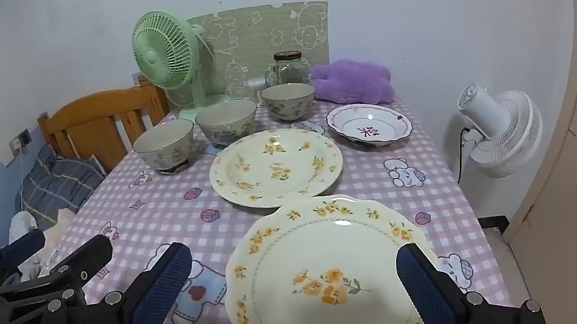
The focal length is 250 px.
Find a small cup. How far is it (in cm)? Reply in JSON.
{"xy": [290, 101], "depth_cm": 48.7}
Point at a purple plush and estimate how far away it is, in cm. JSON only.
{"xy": [346, 81], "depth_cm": 59.4}
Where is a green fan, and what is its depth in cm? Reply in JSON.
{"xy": [166, 47], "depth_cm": 43.7}
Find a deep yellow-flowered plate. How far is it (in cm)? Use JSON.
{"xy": [316, 300], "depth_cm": 22.4}
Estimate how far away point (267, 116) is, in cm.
59.6
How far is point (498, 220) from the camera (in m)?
1.017
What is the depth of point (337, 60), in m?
0.648
